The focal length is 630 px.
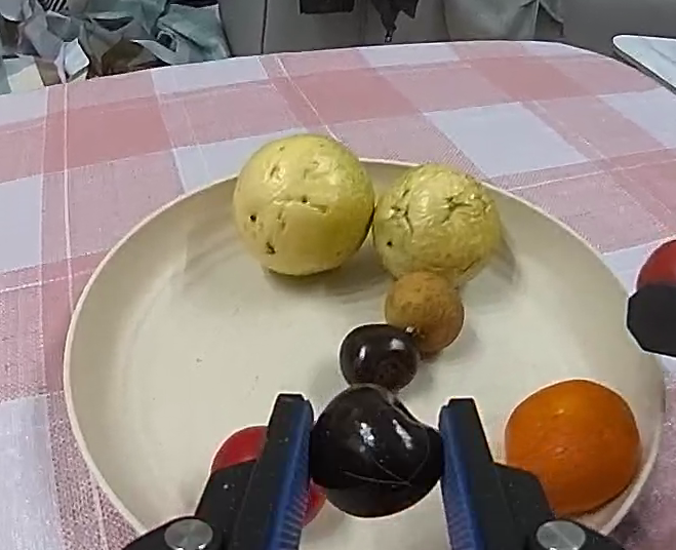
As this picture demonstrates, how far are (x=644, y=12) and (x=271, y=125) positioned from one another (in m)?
1.248

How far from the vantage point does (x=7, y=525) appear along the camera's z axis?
16.5cm

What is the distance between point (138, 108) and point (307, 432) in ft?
0.999

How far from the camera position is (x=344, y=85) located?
1.302 feet

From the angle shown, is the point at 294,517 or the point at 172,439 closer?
the point at 294,517

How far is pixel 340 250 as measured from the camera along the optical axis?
227 mm

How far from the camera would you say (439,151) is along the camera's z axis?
341mm

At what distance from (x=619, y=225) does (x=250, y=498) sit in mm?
265

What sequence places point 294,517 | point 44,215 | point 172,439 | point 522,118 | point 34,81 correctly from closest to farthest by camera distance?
point 294,517, point 172,439, point 44,215, point 522,118, point 34,81

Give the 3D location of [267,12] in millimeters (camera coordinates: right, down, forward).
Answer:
(-126, -449, 1017)

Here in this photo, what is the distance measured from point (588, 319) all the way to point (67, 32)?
1294 mm

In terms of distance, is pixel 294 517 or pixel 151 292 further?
pixel 151 292

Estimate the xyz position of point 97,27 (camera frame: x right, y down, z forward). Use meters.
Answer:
(-0.556, -0.558, 1.291)

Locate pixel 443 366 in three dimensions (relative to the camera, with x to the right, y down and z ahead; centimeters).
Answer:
(3.7, 3.3, 22.0)

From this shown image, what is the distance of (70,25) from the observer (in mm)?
1202

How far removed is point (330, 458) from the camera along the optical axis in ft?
0.368

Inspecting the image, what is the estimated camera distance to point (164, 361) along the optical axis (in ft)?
0.700

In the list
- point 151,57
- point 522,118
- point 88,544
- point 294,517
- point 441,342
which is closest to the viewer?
point 294,517

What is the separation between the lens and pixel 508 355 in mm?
226

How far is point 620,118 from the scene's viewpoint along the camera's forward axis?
393mm

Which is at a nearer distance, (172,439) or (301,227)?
(172,439)

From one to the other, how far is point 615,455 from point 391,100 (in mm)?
283

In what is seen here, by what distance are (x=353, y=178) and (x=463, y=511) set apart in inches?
6.05
